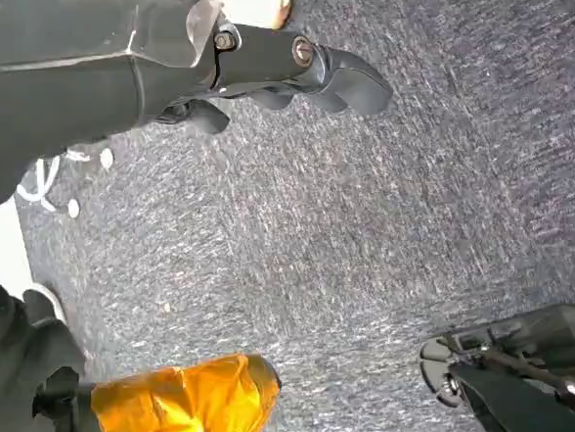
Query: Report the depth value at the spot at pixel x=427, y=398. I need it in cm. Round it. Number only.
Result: 61
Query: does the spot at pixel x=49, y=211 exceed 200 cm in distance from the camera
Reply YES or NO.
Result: NO.
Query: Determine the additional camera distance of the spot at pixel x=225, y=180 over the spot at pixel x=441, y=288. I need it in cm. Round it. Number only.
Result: 21
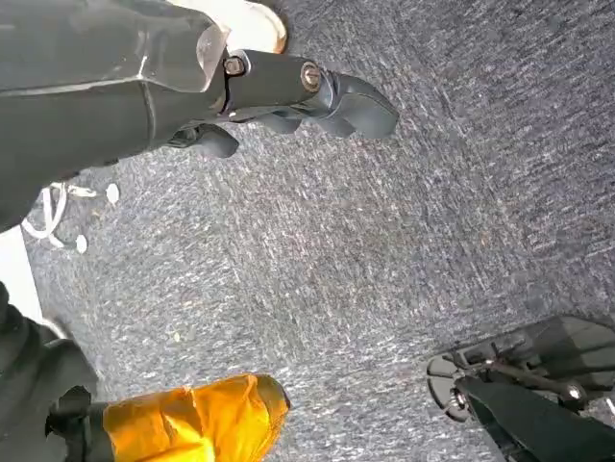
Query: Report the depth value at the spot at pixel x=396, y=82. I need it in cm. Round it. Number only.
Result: 62
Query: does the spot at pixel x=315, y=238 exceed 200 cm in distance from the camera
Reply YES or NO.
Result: NO.
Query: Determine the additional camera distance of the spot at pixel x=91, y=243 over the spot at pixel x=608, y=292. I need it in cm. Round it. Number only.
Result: 55
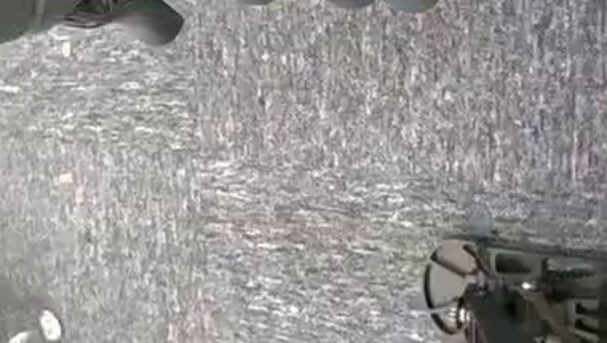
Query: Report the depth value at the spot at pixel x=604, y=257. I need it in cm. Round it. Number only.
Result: 57
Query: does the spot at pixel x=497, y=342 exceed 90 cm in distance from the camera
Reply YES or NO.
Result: NO.
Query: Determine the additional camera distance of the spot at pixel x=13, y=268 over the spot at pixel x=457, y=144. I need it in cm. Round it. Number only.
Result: 42
